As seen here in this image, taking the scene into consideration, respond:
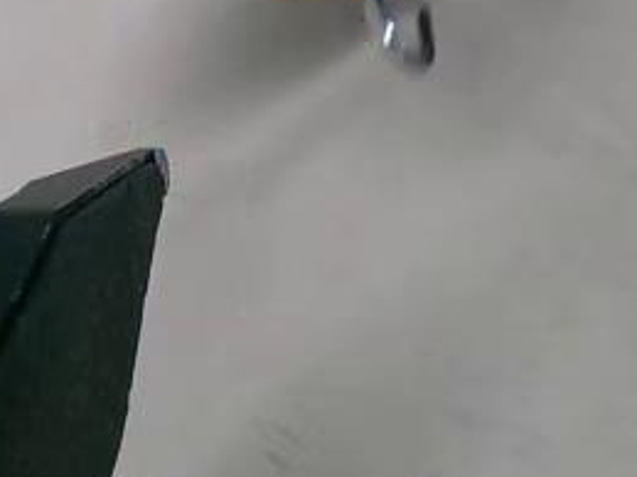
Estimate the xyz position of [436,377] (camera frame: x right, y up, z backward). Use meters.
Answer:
(0.027, -0.031, -0.222)

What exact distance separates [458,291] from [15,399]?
173mm

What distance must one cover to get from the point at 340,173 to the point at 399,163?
0.66 inches

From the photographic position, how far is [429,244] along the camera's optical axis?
239mm

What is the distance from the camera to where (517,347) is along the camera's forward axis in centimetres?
23.1

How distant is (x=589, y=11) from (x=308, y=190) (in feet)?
0.396

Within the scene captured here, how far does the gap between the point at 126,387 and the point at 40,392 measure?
0.021 metres

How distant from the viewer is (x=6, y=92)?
0.747ft

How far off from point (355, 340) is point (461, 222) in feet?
0.147

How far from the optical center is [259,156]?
0.238 meters

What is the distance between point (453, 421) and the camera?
218 millimetres

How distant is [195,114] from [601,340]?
0.114m

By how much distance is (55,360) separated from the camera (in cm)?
7.7

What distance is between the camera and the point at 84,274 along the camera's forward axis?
83 mm

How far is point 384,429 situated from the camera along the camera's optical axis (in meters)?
0.212

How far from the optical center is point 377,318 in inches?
8.88

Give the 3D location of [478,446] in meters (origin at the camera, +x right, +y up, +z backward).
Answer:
(0.035, -0.045, -0.216)

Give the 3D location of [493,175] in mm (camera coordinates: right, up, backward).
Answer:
(46, 17, -255)
